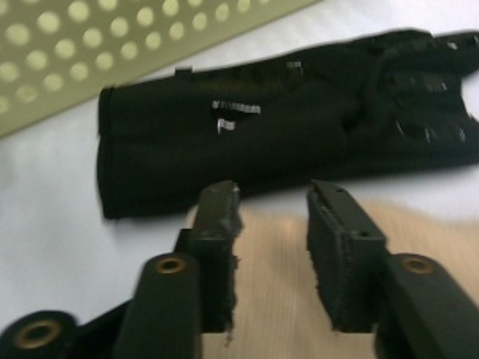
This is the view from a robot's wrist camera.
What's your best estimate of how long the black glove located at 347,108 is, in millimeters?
Maybe 197 mm.
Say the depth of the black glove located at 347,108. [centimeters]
I'd say 17.9 cm.
